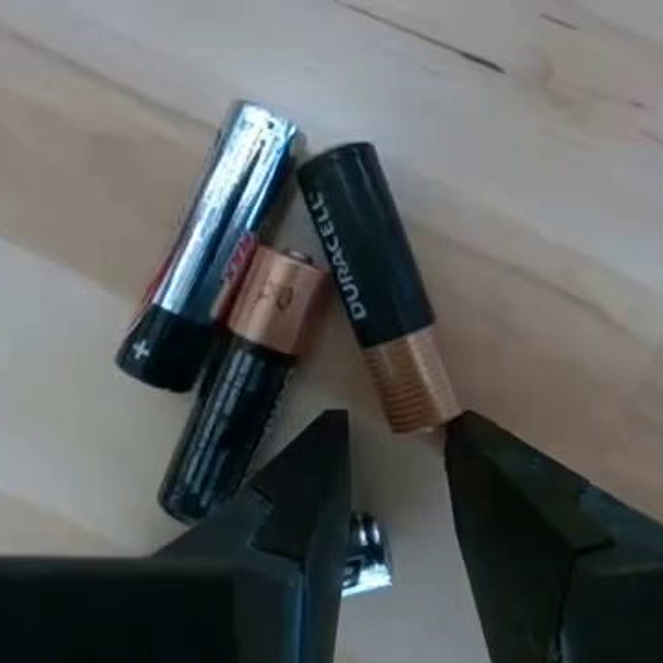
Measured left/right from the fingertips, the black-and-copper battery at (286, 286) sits 2 cm left.
